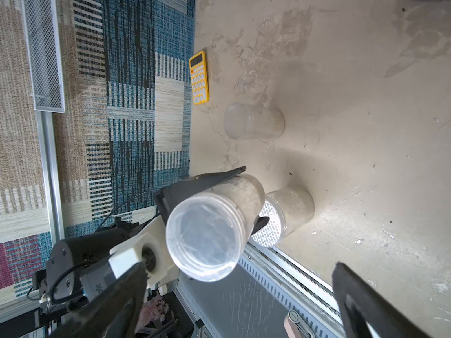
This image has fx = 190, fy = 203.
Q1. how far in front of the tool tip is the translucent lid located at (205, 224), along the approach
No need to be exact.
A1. Looks like 0.03 m.

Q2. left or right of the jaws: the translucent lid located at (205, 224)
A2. I'm going with left.

